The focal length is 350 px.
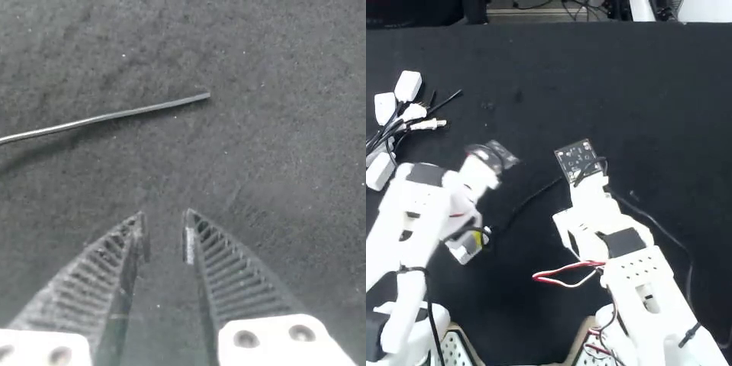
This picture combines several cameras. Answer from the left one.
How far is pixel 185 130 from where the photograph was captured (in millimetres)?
168

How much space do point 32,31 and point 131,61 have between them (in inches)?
2.01

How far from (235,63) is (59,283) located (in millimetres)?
132

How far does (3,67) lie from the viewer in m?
0.167

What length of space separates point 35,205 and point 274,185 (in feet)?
0.374

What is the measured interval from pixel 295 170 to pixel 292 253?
40 millimetres

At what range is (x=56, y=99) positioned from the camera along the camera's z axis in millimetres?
167

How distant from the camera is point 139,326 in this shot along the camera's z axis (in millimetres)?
159

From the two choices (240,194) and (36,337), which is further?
(240,194)

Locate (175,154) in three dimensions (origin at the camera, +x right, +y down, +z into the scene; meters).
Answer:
(-0.004, -0.014, 0.167)

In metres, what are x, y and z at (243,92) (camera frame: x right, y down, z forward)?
(0.030, -0.045, 0.172)

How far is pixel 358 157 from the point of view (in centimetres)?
17.1

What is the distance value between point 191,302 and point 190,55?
0.119 metres

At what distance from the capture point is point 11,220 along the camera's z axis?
0.530 ft

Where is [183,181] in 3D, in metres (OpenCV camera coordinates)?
(0.000, -0.001, 0.166)

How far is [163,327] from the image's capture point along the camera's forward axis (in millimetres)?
160

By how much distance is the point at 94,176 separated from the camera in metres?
0.165

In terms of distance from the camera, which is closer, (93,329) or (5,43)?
(93,329)

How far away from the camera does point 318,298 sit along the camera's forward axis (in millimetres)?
163

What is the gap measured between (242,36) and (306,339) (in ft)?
0.475

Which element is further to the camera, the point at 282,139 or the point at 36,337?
the point at 282,139
